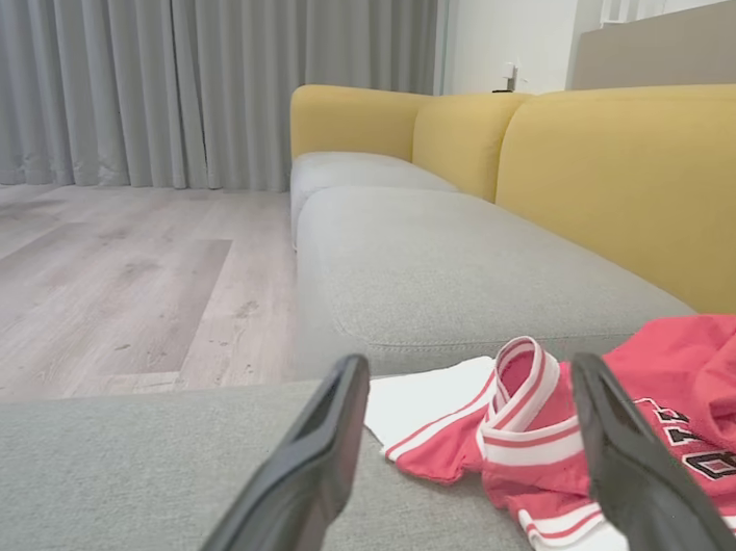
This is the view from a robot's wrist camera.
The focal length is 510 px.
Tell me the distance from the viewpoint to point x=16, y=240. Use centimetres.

221.6

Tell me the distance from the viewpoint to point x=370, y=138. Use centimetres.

279.0

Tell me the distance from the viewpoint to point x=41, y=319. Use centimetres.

147.2

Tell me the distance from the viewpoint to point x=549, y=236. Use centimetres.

105.9

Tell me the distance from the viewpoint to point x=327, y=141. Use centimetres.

281.9

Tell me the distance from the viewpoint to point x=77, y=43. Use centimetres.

331.3

